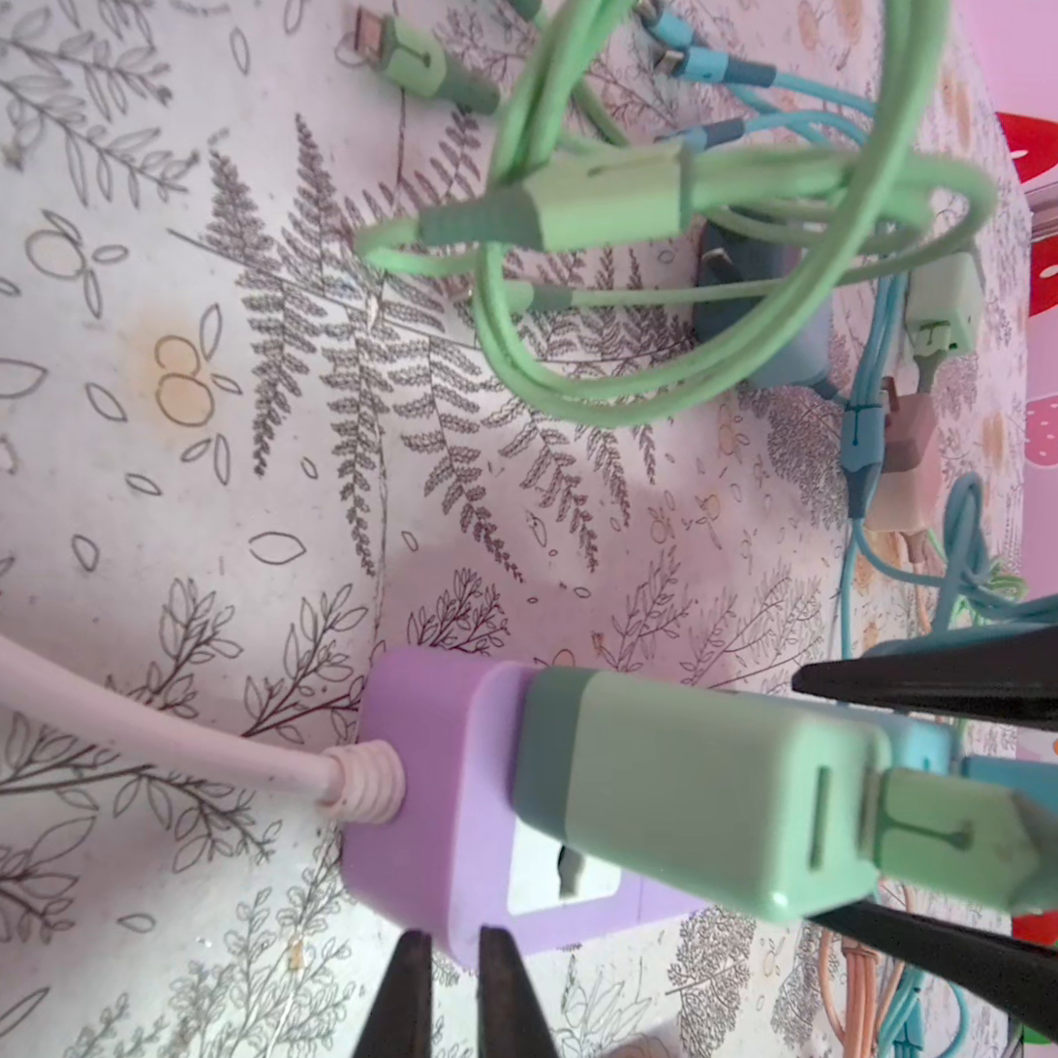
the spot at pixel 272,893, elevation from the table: 0.0cm
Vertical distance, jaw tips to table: 3.9cm
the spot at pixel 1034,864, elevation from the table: 9.7cm
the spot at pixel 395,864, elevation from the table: 1.7cm
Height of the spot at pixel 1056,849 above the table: 9.8cm
